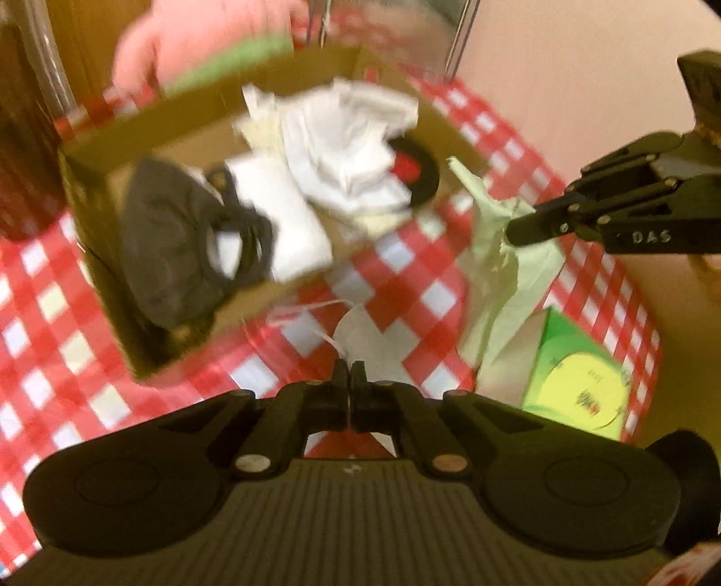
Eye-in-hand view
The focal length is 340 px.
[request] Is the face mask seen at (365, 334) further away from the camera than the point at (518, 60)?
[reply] no
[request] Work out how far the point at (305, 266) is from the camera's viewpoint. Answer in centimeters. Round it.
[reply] 25 centimeters, roughly.
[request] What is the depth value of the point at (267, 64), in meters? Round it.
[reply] Estimated at 0.27 meters.
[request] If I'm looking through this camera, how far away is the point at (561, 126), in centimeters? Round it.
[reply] The camera is 37 centimeters from the point at (561, 126).
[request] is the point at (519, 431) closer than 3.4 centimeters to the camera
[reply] no
